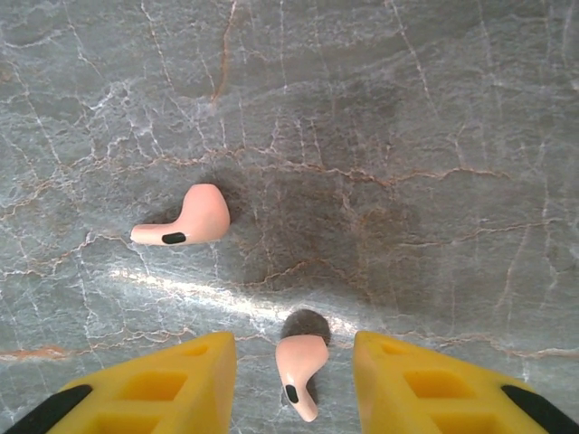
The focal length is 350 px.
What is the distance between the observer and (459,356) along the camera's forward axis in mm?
109

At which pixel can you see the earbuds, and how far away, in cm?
(185,220), 9.6 cm

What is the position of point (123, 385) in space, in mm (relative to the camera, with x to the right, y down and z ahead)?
(-31, 32, 64)

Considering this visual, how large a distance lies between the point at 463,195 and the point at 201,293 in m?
0.09

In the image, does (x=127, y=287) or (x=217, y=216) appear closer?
(x=217, y=216)

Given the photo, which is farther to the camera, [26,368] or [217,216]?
[26,368]

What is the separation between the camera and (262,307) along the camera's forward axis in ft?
0.37

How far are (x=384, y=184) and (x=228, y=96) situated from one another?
0.05m

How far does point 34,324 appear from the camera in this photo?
0.13 metres

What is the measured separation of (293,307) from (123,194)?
6.4 centimetres

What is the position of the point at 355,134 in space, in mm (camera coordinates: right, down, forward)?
(17, -22, 97)

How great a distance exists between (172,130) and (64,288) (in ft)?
0.23

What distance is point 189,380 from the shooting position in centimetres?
6.6

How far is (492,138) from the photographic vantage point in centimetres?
9.3

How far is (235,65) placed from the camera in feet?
0.32

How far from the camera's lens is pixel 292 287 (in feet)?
0.36

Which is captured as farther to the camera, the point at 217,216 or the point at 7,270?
the point at 7,270

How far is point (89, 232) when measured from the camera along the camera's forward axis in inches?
4.52
